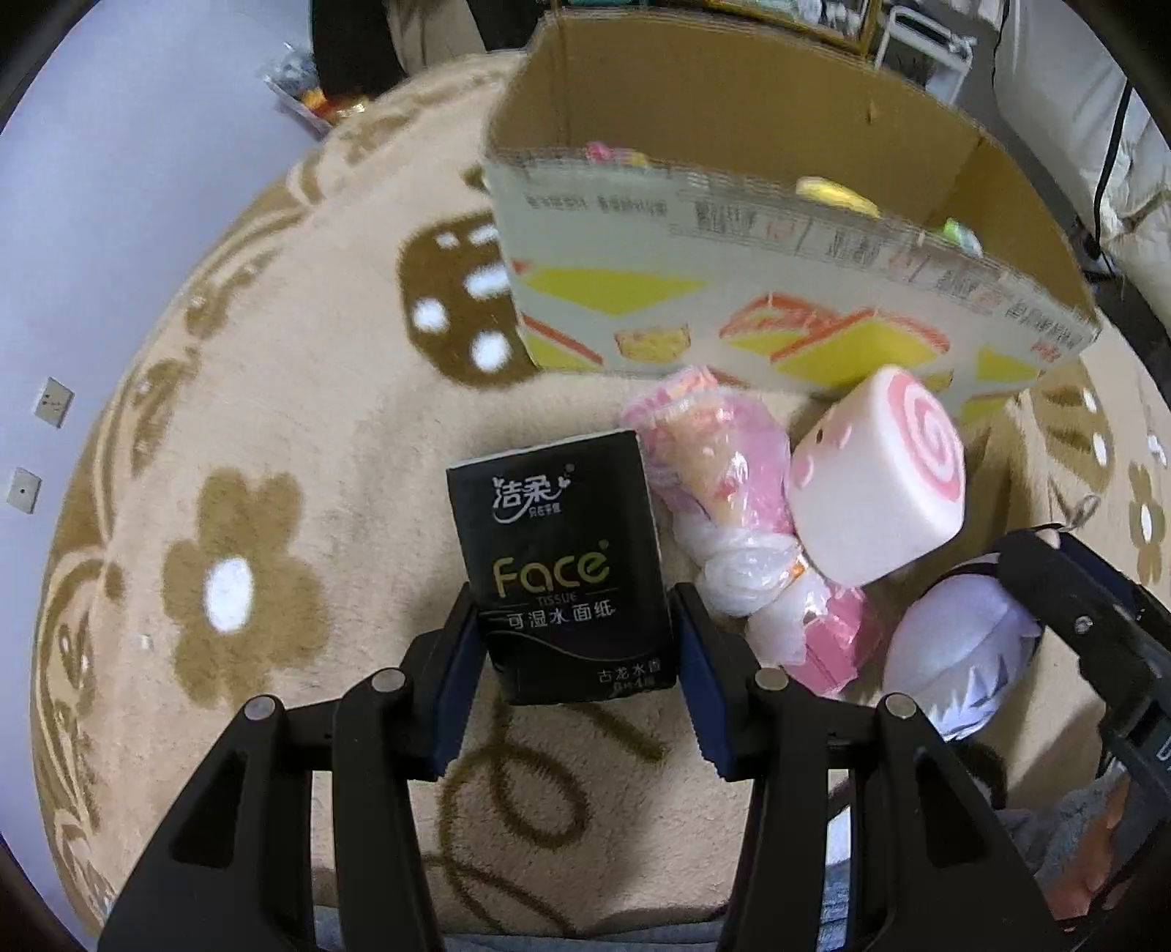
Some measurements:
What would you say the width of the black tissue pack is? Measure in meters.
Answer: Around 0.044 meters, I'd say.
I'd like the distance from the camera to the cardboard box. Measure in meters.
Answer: Approximately 0.111 meters.
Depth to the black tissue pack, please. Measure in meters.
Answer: Approximately 0.099 meters.
